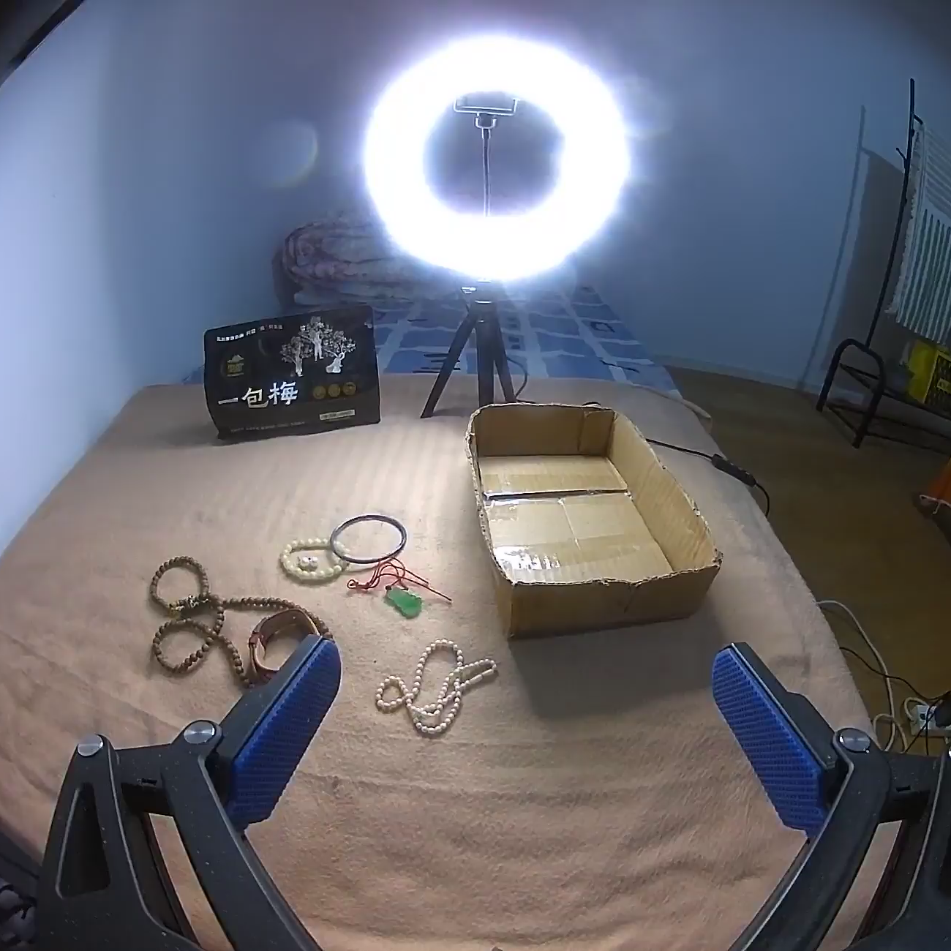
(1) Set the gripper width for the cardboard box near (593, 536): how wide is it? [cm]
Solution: 19.2 cm
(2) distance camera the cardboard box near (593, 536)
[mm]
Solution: 415 mm
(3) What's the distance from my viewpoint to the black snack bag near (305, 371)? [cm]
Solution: 50.6 cm
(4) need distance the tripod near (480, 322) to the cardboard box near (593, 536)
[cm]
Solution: 28.3 cm
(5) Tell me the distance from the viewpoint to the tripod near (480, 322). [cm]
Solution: 49.7 cm
